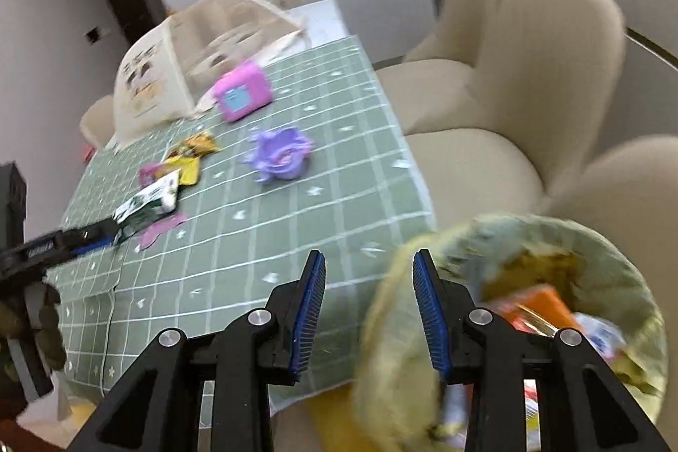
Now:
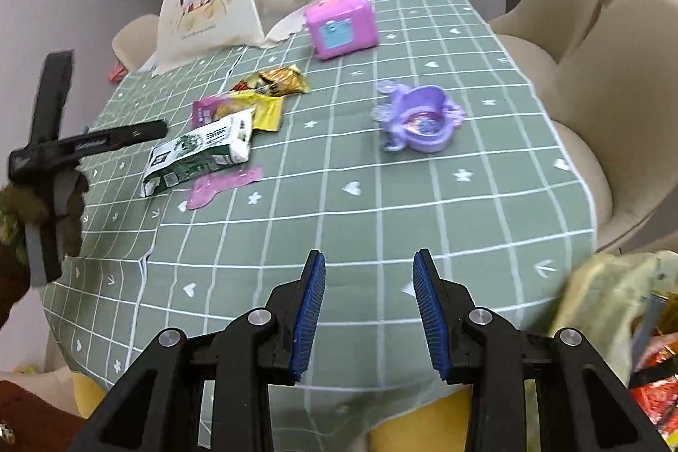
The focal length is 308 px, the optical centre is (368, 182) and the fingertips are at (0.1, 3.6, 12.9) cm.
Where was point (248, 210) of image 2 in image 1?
[177, 243]
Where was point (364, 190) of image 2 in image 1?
[247, 215]
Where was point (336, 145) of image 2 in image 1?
[233, 187]
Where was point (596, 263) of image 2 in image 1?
[418, 238]
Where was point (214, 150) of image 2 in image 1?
[153, 204]
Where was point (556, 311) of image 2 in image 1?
[380, 286]
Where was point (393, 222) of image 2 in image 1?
[262, 233]
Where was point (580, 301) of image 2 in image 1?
[401, 276]
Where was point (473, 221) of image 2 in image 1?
[319, 223]
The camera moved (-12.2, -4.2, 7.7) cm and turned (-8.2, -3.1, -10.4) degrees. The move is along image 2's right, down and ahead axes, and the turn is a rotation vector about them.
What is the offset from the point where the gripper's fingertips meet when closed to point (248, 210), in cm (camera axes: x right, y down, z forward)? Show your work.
In image 1: (177, 243)
Lens distortion: too large to triangulate
Depth ≈ 28.1 cm
Right of the camera ≈ -11.6 cm
Down from the camera ≈ 2.7 cm
Offset = (right, down, depth) - fingertips = (-11.6, 2.7, 28.1) - (0.1, 3.6, 12.9) = (-11.7, -0.9, 15.2) cm
Between the fingers? no
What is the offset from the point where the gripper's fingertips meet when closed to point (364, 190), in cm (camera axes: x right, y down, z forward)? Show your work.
In image 1: (247, 215)
Lens distortion: too large to triangulate
Depth ≈ 27.1 cm
Right of the camera = (x - centre x) * depth / focal length = (364 - 368) * 27.1 / 308 = -0.4 cm
Down from the camera = (y - centre y) * depth / focal length = (190 - 182) * 27.1 / 308 = 0.7 cm
Offset = (right, down, depth) - fingertips = (-0.4, 0.7, 27.1) - (0.1, 3.6, 12.9) = (-0.5, -2.9, 14.2) cm
Between the fingers? no
